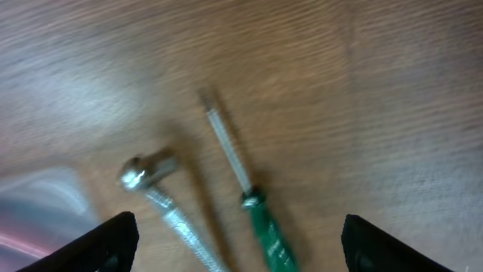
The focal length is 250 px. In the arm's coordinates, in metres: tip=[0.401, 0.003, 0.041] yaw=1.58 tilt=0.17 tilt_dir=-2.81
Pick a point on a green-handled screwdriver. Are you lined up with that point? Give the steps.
Green-handled screwdriver: pixel (279, 255)
Where the gripper would land: (244, 170)
Error right in the picture ~ 0.022 m
Error up in the picture ~ -0.047 m
Picture right, in the arm's axes = (cos(yaw), sin(yaw)) = (cos(1.58), sin(1.58)) = (-0.009, 1.000)
Picture up, in the arm's axes = (-sin(yaw), cos(yaw)) = (-1.000, -0.009)
Move = error right * picture right + error up * picture up = 0.022 * (-0.009, 1.000) + (-0.047) * (-1.000, -0.009) = (0.047, 0.022) m
Target = tip + move = (0.401, 0.003) + (0.047, 0.022) = (0.448, 0.025) m
Distance to move = sqrt(0.047**2 + 0.022**2) = 0.052 m
Lined up (within 0.02 m)? 0.052 >= 0.02, so no
